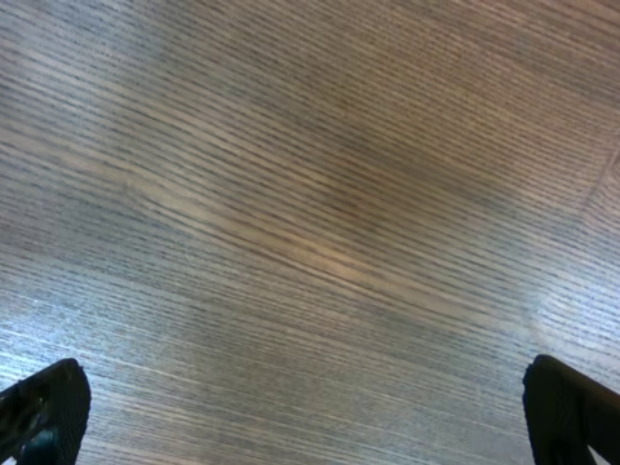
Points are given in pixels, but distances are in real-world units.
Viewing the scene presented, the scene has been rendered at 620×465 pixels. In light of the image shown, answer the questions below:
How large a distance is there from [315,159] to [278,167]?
0.54 inches

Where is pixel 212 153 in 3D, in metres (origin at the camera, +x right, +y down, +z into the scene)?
(-0.034, -0.028, 0.146)

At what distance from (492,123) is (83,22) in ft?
0.47

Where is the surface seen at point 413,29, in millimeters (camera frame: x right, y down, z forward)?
(36, -71, 145)

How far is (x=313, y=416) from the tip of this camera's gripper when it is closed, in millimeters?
85

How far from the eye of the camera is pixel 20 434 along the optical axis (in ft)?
0.22

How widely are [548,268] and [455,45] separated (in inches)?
3.69

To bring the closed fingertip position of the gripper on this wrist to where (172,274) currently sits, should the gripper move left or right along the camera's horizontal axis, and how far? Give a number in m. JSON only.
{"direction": "left", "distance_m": 0.049}

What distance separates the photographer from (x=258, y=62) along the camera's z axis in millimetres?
142

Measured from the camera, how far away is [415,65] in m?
0.15

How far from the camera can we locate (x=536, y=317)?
0.17 metres

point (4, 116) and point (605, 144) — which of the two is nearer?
point (4, 116)

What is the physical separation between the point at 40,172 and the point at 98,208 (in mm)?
22

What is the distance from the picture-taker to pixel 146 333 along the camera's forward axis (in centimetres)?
15.6

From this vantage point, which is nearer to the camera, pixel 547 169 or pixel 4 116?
pixel 4 116

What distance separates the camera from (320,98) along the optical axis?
147 millimetres

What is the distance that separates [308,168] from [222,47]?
0.163 feet

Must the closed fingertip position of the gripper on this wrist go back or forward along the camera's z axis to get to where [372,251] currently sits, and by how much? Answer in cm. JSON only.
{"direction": "forward", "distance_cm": 6.4}

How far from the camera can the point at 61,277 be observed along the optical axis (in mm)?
149

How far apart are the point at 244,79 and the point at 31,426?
0.376 feet

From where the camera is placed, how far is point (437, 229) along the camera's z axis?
0.16 metres

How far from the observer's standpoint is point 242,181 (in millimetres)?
149

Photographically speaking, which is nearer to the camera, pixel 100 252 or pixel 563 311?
pixel 100 252

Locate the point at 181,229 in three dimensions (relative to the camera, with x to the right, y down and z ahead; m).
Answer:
(-0.046, -0.001, 0.150)

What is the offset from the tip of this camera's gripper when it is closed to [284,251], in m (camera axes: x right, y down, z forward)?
(-0.008, -0.027, 0.060)
